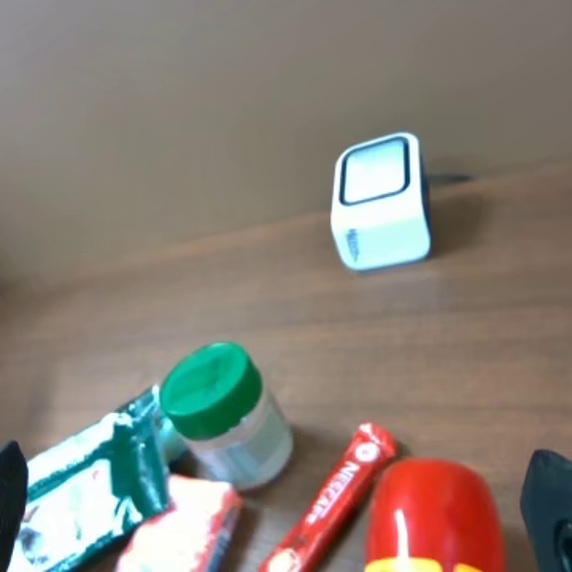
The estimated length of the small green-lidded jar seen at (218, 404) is 99 millimeters.
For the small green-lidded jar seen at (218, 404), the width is 60 millimeters.
